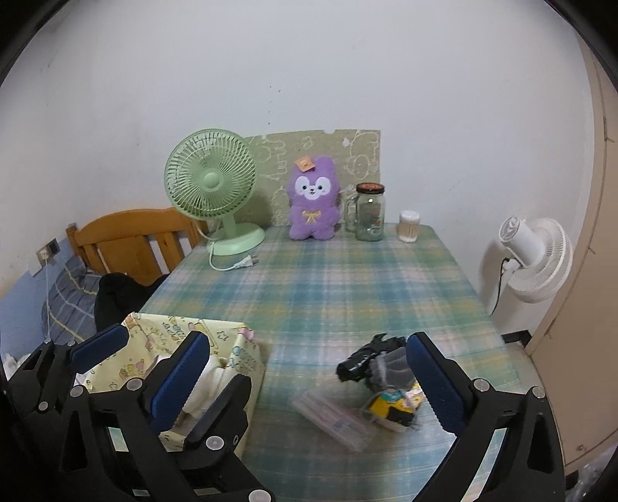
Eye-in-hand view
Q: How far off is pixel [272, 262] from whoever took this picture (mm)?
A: 555 mm
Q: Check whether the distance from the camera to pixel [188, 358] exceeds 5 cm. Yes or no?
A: yes
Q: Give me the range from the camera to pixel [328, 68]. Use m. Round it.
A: 0.46 m
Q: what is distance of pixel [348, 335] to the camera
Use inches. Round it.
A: 14 in
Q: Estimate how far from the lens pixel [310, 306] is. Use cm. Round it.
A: 42 cm
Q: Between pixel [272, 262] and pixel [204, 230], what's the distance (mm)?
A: 341 mm
